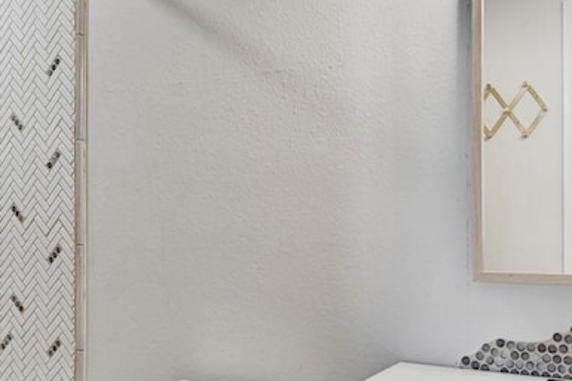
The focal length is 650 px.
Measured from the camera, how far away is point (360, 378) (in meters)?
1.42

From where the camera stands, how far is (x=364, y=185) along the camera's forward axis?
56.4 inches

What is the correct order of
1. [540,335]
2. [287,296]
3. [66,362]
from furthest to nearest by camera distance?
[66,362] → [287,296] → [540,335]

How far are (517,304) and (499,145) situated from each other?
32 centimetres

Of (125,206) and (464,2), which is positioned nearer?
(464,2)

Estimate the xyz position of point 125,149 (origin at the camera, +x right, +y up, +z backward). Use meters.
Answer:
(-0.43, 0.11, -1.77)

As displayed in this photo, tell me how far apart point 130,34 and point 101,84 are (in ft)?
0.51

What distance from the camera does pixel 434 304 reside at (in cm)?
134

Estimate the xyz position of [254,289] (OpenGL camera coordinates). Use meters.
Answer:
(-0.07, -0.24, -1.56)

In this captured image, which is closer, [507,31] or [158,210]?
[507,31]

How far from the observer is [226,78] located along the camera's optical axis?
1.63 meters

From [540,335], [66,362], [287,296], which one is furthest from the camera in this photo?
[66,362]

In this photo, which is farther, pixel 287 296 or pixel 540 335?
pixel 287 296

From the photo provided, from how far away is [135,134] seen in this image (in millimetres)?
1756

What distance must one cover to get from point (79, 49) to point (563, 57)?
1.26m

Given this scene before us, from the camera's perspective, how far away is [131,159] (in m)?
1.76

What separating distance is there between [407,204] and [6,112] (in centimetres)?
124

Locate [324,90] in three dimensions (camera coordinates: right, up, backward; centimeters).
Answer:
(9, 23, -150)

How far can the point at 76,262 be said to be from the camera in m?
1.82

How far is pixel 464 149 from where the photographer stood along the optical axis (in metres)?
1.33

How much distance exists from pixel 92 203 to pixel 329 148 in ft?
2.35

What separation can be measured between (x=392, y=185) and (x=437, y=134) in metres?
0.14

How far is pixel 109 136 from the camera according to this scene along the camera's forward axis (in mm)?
1797
